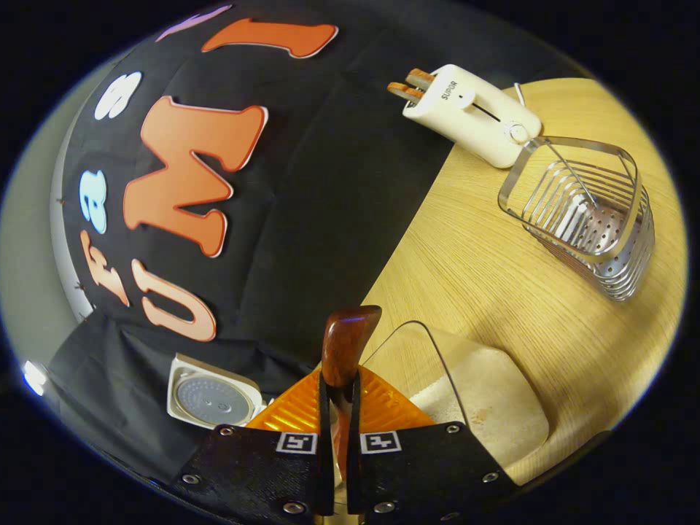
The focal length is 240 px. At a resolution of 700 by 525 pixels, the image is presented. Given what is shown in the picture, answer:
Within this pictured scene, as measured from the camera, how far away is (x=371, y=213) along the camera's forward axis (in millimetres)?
494

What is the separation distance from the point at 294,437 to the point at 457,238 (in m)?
0.368

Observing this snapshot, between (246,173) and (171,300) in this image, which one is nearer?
(246,173)

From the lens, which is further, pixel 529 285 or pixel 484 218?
pixel 484 218

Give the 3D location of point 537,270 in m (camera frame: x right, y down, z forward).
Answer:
(0.195, 0.007, 0.184)

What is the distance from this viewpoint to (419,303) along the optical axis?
0.381 m

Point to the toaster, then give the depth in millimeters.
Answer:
[469, 113], 199 millimeters

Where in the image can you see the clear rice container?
(488, 408)

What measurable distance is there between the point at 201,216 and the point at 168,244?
13.8 cm

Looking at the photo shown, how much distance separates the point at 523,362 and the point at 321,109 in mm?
524

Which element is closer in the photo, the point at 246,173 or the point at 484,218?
the point at 484,218

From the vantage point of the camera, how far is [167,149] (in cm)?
32.6

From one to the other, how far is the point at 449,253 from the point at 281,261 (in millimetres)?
356

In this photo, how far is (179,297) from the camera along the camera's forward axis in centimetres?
51.7

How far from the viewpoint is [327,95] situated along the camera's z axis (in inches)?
13.27

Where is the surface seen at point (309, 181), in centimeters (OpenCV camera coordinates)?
(-7.8, -18.3, 43.1)

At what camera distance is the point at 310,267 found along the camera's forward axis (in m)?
0.540

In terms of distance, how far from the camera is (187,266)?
0.480 metres

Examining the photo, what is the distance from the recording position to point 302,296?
57.3 cm
